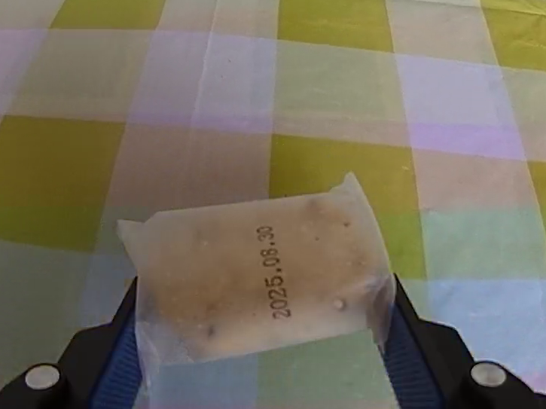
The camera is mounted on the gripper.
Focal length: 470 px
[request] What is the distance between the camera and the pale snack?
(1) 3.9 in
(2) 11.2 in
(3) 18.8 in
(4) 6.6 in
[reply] 1
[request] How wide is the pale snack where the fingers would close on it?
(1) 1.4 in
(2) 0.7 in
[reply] 1
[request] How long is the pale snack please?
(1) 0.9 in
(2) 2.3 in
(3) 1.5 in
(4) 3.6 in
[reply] 2
